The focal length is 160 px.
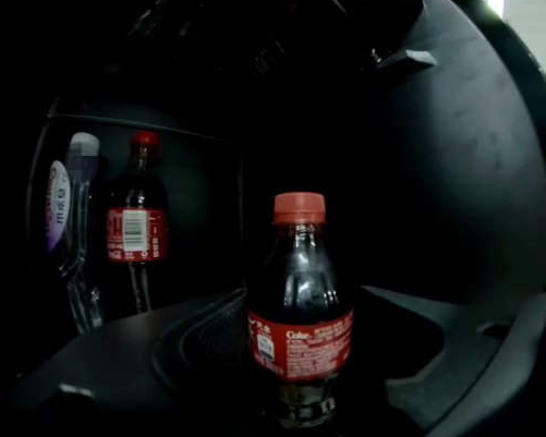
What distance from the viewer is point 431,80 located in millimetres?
102

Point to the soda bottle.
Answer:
(300,310)

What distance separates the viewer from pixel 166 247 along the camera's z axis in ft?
0.513

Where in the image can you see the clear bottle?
[70, 219]

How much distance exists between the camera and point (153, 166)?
161 millimetres

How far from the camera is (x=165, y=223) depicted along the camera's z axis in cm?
15.5

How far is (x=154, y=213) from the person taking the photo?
0.456ft
